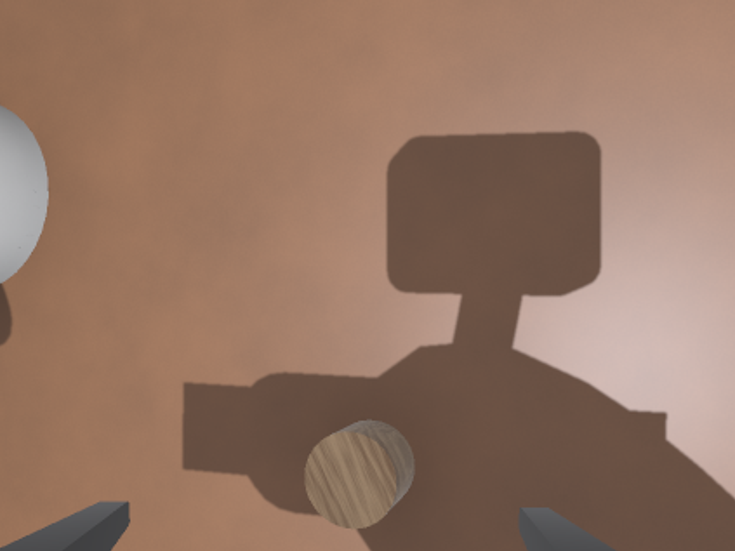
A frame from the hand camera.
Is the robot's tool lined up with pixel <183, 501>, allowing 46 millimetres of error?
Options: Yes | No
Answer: No
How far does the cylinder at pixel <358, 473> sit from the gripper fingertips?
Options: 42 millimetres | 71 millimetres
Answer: 71 millimetres
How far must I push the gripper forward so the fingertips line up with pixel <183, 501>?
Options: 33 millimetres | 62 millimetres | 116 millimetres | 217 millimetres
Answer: 116 millimetres
